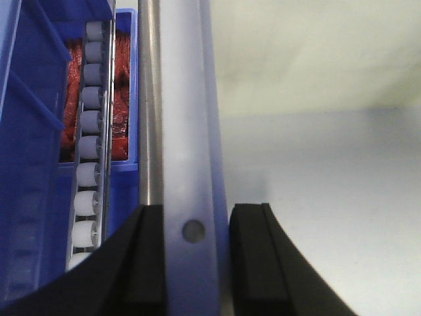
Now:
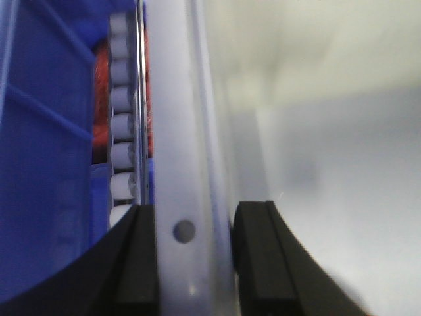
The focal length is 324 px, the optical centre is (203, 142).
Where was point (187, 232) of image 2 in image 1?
moved
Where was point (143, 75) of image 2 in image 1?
[112, 80]
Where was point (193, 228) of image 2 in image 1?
moved
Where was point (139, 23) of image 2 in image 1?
[112, 34]
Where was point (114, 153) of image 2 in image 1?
[82, 143]
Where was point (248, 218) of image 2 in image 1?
on the gripper
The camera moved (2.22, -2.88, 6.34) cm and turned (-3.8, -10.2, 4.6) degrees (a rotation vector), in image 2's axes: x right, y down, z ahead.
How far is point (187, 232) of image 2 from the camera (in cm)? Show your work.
Same point in image 1: it moved, so can't triangulate
Estimated depth: about 8.5 cm
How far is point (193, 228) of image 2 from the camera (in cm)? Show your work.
Same point in image 1: it moved, so can't triangulate
Estimated depth: about 8.6 cm
